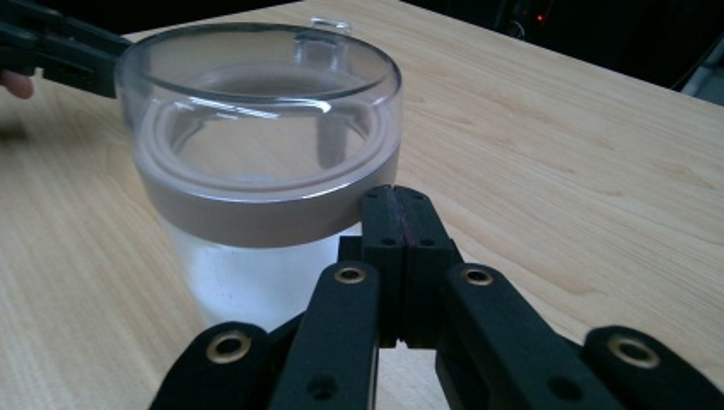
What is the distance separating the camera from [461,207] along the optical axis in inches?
8.88

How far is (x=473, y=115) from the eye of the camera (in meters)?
0.311

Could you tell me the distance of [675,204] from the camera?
0.798ft

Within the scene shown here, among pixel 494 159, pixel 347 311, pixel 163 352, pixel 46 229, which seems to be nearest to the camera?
pixel 347 311

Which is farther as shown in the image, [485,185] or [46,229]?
[485,185]

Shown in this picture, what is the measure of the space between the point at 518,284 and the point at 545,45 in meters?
1.705

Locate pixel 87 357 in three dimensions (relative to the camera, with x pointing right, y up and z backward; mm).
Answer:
(-107, -60, -144)

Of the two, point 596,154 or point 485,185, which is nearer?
point 485,185

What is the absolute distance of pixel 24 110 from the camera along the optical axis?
26.9cm

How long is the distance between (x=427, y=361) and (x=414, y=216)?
3.45 inches

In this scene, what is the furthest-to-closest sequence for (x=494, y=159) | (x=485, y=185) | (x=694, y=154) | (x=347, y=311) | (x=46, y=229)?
(x=694, y=154) > (x=494, y=159) > (x=485, y=185) > (x=46, y=229) > (x=347, y=311)

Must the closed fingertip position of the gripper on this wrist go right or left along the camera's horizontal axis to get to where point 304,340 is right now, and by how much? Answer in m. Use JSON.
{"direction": "left", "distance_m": 0.018}

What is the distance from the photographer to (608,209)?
0.769 feet

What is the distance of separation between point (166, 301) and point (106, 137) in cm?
15.3

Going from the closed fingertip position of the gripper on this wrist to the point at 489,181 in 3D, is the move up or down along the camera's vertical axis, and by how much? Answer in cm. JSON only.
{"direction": "up", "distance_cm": 2.4}

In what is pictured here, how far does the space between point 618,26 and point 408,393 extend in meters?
1.563

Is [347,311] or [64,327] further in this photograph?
[64,327]

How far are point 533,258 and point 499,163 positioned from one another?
8.7 centimetres

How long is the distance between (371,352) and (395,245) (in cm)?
3.0

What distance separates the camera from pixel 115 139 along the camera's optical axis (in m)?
0.251

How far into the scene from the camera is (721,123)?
33.3 cm

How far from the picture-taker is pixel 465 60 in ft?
1.314

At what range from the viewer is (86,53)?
0.199m

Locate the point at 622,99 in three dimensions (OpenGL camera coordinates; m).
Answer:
(0.254, 0.103, -0.356)

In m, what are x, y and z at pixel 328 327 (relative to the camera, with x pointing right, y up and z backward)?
(-0.005, -0.019, -0.060)

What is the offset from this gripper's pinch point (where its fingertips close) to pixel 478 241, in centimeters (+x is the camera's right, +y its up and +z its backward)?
(5.7, -1.2, -9.4)

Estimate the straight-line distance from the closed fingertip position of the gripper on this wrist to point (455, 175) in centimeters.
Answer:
15.0
